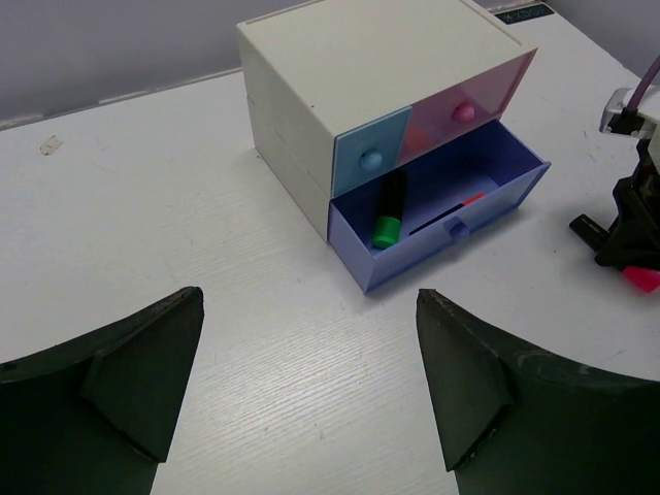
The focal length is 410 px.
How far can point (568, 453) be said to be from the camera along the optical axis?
58 millimetres

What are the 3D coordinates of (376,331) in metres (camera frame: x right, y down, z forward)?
(0.054, 0.079, 0.397)

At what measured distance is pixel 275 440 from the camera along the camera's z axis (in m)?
0.345

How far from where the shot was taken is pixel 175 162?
49.8 centimetres

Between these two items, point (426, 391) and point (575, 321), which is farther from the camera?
point (575, 321)

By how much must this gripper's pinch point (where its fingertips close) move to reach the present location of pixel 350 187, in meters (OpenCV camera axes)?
(0.031, -0.076, 0.228)

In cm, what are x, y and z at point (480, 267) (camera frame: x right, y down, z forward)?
(17.0, 1.8, 43.6)

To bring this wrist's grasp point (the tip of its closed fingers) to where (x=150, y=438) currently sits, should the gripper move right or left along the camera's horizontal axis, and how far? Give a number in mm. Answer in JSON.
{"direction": "left", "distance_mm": 40}

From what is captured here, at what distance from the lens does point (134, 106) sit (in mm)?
544

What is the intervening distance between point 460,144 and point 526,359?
1.562 feet

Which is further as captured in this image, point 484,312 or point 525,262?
point 525,262

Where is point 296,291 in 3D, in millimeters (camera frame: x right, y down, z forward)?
(-26, 41, 416)

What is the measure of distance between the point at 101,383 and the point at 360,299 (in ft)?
1.120

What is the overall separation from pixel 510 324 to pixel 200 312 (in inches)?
13.75

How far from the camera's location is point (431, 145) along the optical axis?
410mm

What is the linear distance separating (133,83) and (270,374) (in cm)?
47.3

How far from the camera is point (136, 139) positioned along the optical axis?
515mm

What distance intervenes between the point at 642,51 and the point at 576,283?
1.533ft

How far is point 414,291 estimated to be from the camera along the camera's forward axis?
1.378 ft

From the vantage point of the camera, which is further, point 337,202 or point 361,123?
point 337,202

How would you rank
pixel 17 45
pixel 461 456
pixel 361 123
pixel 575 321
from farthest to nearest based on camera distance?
pixel 17 45 > pixel 575 321 > pixel 361 123 > pixel 461 456

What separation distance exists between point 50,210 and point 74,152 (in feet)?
0.296

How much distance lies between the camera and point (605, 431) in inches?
2.01

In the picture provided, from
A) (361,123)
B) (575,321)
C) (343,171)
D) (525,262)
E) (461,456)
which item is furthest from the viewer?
(525,262)

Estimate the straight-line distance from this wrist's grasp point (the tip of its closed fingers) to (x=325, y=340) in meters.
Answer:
0.251

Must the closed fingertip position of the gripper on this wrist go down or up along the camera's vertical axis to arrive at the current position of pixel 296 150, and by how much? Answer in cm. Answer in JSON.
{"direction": "up", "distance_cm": 11.4}

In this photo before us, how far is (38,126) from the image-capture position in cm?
52.3
